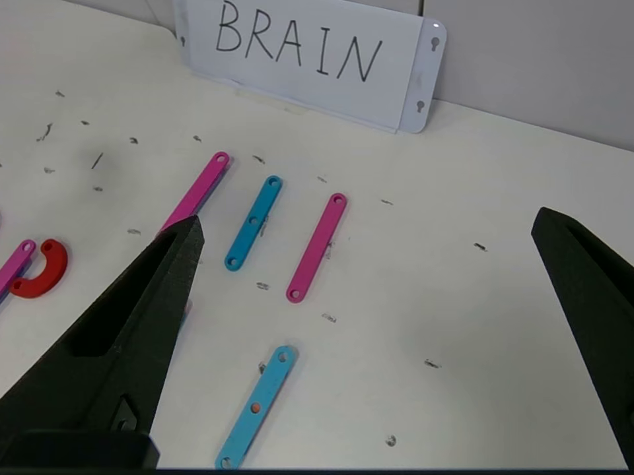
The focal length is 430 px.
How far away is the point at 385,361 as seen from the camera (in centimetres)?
39.2

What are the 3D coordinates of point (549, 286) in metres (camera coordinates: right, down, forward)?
(0.221, 0.047, 0.398)

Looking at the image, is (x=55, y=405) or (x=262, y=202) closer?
(x=55, y=405)

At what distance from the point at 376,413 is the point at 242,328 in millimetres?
152

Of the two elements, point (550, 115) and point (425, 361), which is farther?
point (550, 115)

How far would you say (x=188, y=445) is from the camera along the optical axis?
0.388 m

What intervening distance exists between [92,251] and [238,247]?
0.569 feet

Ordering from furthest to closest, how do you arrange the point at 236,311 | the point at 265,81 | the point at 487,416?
the point at 265,81 > the point at 236,311 > the point at 487,416

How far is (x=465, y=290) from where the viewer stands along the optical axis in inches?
16.10

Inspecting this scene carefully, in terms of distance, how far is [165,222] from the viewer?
493mm

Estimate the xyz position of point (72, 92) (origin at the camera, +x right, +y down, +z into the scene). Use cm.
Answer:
(-33.9, -20.2, 61.0)

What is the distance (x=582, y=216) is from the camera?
1.382ft

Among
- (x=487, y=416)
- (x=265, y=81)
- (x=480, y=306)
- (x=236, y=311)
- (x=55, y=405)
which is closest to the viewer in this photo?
(x=55, y=405)

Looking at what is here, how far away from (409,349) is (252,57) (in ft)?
1.280

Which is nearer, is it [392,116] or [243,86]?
[392,116]

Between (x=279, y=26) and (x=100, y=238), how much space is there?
0.318 meters

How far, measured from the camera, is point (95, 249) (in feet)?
1.617

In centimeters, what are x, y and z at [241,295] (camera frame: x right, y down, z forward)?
(-7.7, 5.9, 44.3)

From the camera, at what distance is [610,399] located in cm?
9.4

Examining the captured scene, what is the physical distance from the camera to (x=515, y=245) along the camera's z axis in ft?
1.377

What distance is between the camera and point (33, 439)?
6.9cm

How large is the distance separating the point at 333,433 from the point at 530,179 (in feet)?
1.062

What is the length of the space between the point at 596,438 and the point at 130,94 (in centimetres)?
65.3
